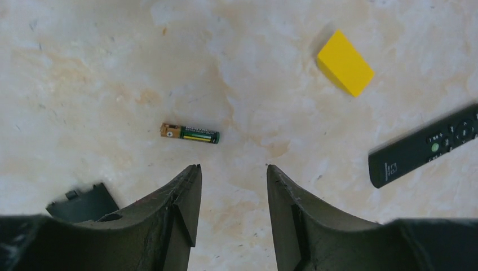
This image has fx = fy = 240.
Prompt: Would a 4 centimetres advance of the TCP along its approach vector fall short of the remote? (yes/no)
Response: yes

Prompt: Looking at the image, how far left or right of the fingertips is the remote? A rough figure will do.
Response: 20 centimetres right

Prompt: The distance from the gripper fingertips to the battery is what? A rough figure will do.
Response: 6 centimetres

